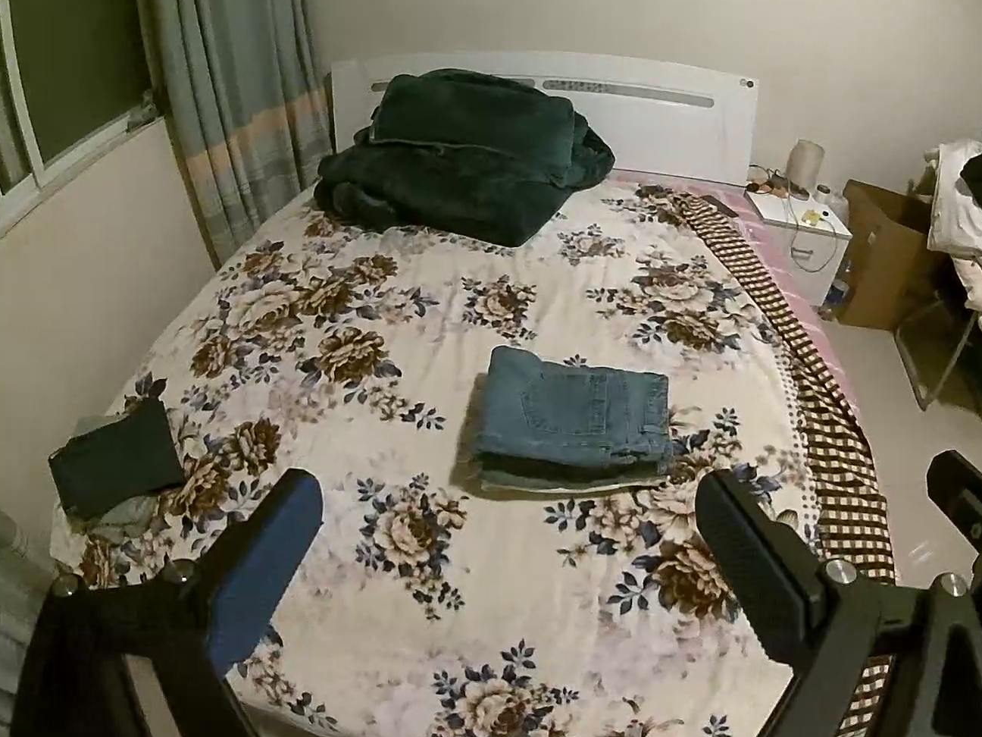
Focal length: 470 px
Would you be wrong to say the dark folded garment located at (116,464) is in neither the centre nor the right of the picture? no
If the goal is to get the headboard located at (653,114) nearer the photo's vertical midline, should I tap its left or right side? right
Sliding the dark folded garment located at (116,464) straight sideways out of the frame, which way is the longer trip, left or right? right
